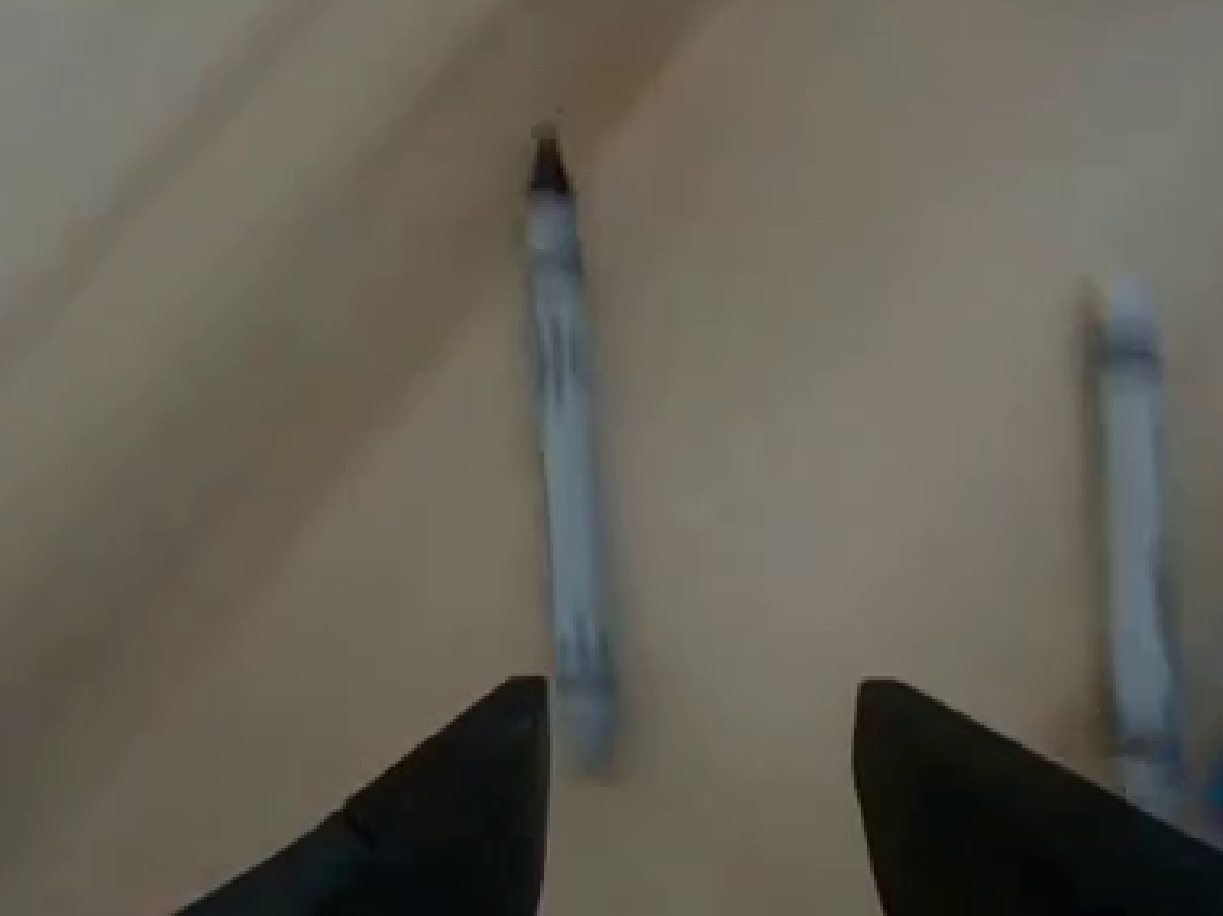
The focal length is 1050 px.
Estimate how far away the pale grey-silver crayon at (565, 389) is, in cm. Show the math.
Physical size ≈ 9.7 cm
Endpoints: (547, 133), (592, 769)
Size in pixels = √((592 - 547)² + (769 - 133)²) = 638 px
Depth = focal length × physical size / size in pixels = 1050 × 9.7 / 638 = 16.0 cm
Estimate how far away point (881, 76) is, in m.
0.170
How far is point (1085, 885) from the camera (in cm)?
6.5
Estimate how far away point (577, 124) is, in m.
0.163
